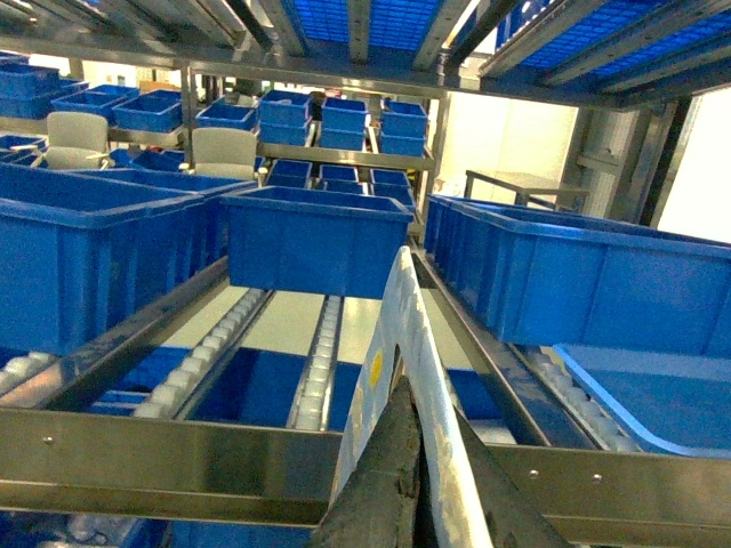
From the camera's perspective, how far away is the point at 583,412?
53.1 cm

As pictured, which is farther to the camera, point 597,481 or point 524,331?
point 524,331

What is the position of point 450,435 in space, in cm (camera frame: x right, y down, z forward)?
(1.2, 2.5, 7.4)

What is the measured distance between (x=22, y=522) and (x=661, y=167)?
1529mm

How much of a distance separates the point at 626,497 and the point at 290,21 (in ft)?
2.961

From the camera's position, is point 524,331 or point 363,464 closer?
point 363,464

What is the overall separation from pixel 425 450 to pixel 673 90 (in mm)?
1190

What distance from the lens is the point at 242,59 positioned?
1.070 metres

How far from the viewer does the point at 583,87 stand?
1.111m

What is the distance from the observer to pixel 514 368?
0.577 meters

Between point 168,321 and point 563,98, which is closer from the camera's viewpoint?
point 168,321

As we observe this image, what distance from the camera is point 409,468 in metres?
0.070

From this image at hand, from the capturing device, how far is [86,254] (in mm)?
492

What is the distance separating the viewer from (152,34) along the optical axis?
102.2cm

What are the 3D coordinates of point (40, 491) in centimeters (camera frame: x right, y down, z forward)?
(-28.6, 17.8, 38.8)

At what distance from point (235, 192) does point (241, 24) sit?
381 mm

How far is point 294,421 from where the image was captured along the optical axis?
47.1 cm
